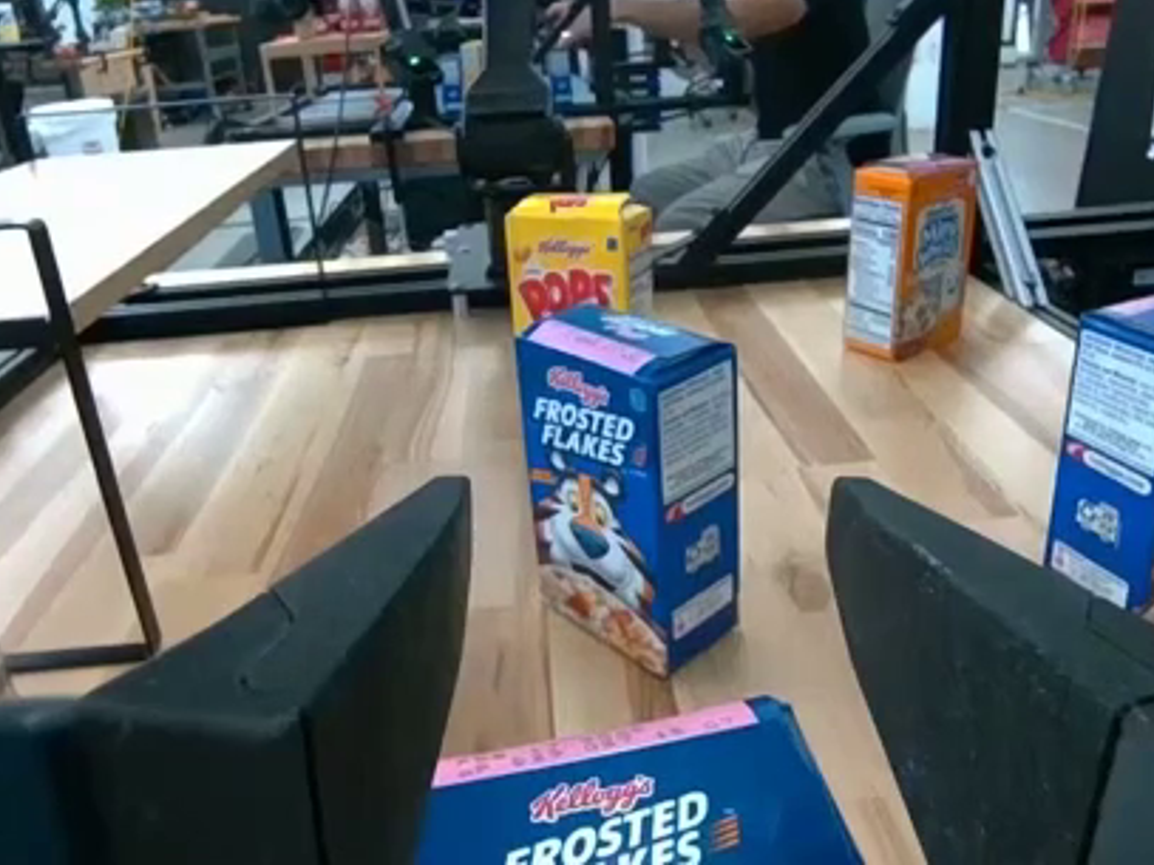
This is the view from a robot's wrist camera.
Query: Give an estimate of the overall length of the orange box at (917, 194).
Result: 0.130 metres
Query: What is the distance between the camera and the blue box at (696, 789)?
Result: 0.137 metres
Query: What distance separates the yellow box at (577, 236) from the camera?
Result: 0.458 metres
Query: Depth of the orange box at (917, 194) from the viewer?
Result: 0.554 metres
